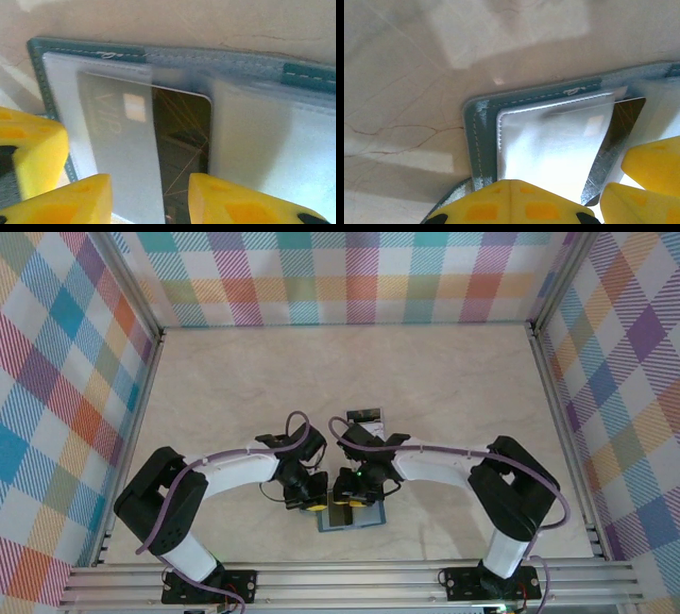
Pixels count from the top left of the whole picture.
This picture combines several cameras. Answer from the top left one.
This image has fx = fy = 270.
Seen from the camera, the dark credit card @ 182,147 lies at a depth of 94 mm.
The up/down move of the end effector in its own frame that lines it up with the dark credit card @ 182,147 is 12 mm up.
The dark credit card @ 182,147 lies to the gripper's right.
